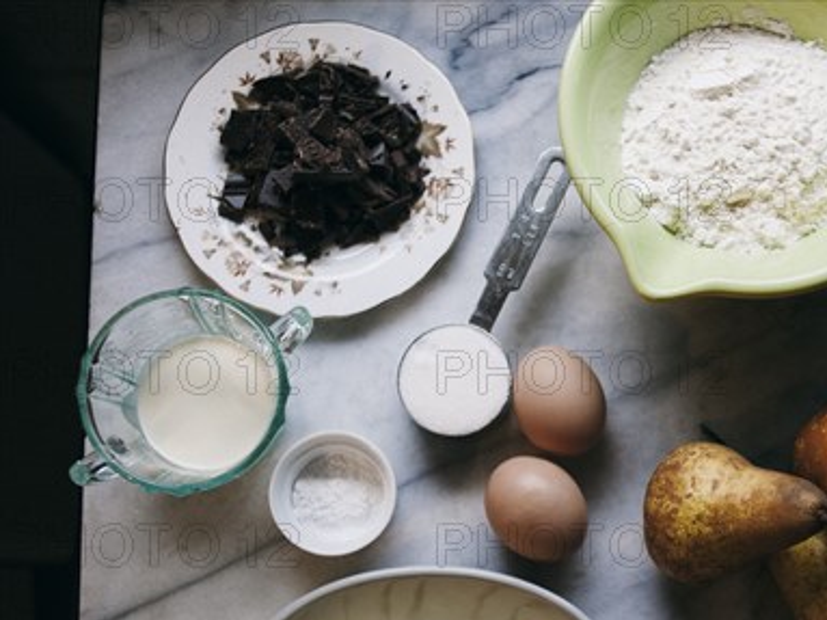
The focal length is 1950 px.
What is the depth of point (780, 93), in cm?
97.5
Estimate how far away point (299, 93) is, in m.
1.010
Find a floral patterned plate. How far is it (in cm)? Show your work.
Position in the image: (337, 264)
Opposite edges: (173, 221), (471, 130)
Span in pixels = √((471 − 173)² + (221 − 130)²) = 312 px
Real span ≈ 16.1 cm
Distance = focal length × real span / span in pixels = 1950 × 16.1 / 312 = 100.6 cm
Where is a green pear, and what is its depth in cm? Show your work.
Position in the image: (722, 513)
Opposite edges: (644, 517), (825, 506)
Span in pixels = √((825 − 644)² + (517 − 506)²) = 181 px
Real span ≈ 8.7 cm
Distance = focal length × real span / span in pixels = 1950 × 8.7 / 181 = 93.7 cm
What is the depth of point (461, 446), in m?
1.010
